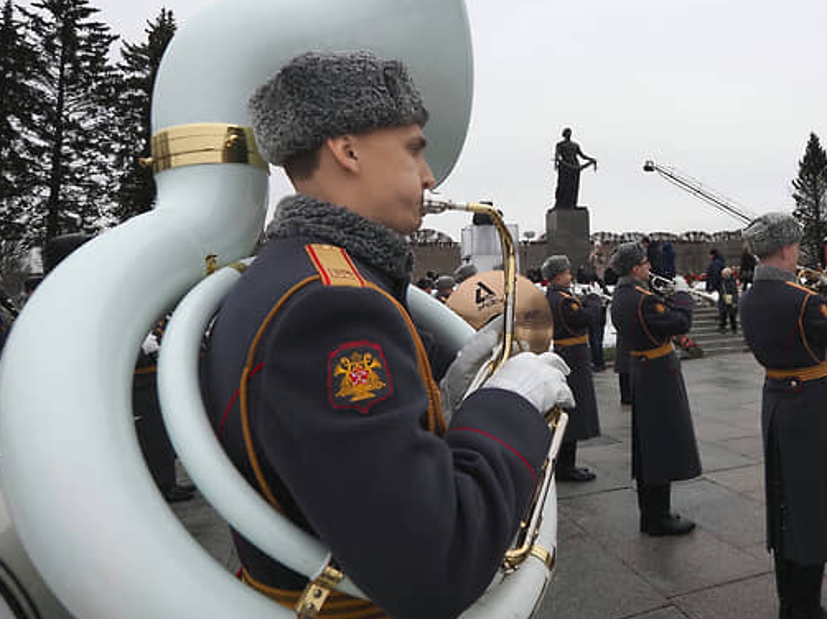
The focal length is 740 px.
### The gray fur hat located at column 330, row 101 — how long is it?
around 27.0 centimetres

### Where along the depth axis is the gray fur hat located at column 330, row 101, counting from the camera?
around 118.7 centimetres

